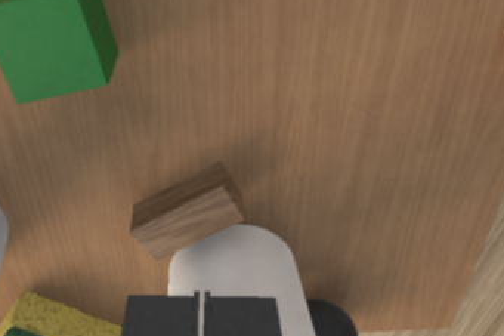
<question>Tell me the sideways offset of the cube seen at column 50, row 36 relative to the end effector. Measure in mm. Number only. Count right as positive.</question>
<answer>-48</answer>
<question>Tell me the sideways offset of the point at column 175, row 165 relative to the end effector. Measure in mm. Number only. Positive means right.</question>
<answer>-13</answer>
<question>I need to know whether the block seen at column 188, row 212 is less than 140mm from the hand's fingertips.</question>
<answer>yes</answer>
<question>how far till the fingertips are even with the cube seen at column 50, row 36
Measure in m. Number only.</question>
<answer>0.080</answer>
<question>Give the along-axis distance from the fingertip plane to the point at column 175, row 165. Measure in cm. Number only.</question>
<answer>11.5</answer>
